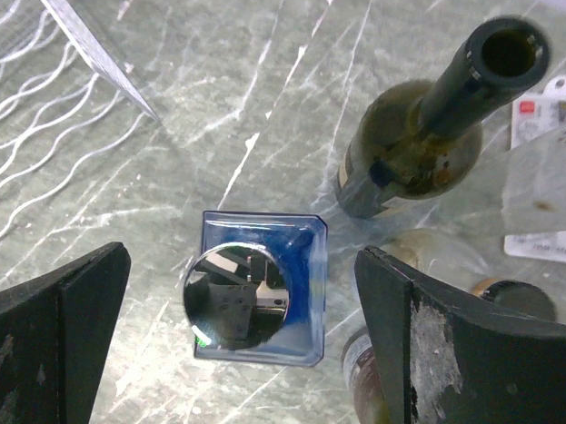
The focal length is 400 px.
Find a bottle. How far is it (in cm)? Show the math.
Position in the image: (417, 142)
Edge pixels: (415, 80), (473, 165)
Span in the image = √((473 − 415)² + (165 − 80)²) = 103 px
Physical span ≈ 6.0 cm
Distance from the camera = focal length × physical span / span in the image = 400 × 6.0 / 103 = 23.3 cm
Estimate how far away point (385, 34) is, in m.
0.445
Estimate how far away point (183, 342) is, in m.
0.428
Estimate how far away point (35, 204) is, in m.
0.465
